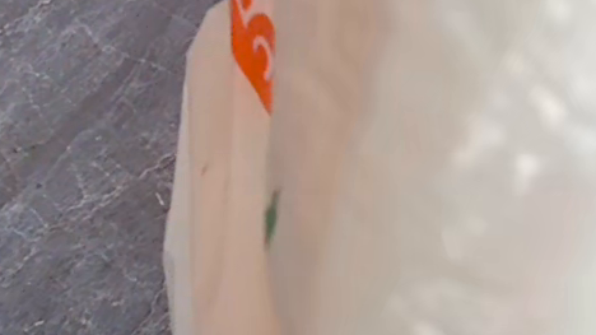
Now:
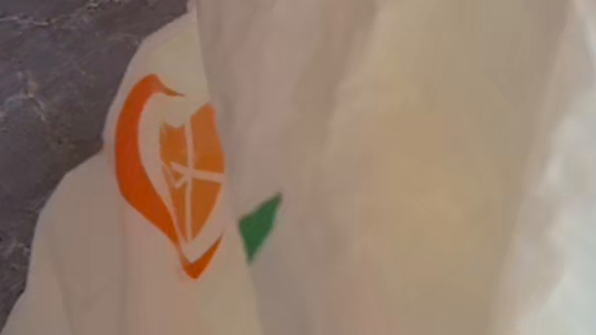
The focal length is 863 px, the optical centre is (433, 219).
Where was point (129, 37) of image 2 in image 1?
[82, 28]
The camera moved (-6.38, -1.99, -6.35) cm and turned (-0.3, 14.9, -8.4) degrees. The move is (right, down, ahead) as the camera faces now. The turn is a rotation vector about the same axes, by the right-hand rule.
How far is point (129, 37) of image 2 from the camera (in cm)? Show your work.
Match in image 1: (82, 28)
Lens distortion: small, but non-square pixels can throw off triangulation
Estimated depth ≈ 30.4 cm
